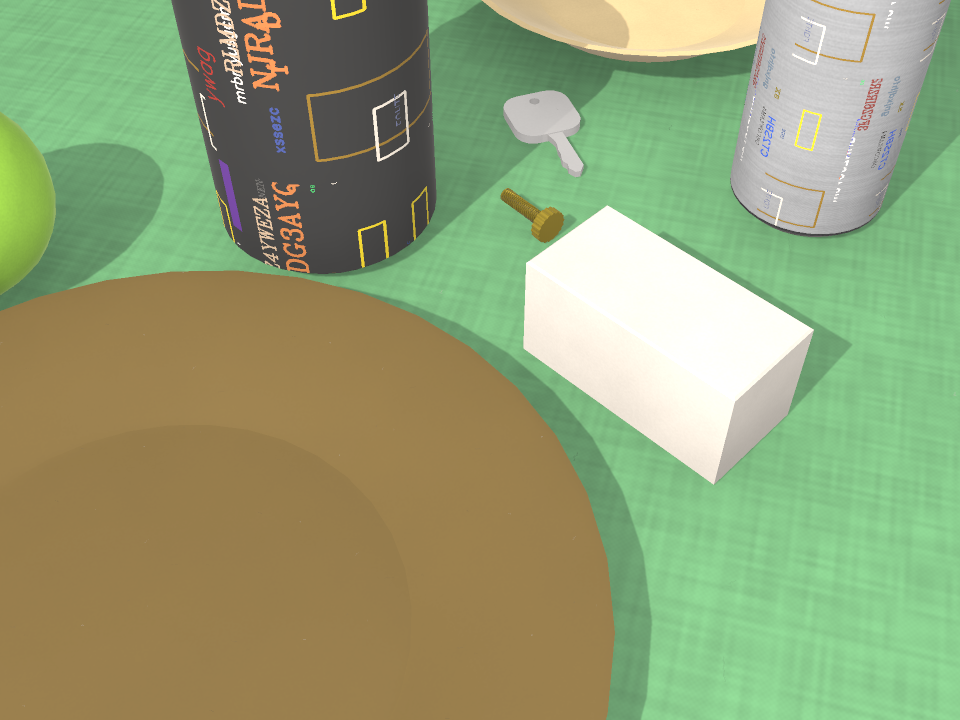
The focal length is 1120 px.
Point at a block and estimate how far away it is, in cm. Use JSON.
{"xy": [663, 340], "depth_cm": 30.2}
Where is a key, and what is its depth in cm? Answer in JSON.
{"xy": [546, 123], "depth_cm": 42.4}
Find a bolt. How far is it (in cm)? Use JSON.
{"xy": [540, 219], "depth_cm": 37.7}
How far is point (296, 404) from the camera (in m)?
0.327
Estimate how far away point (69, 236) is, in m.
0.388
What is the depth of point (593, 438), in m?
0.328
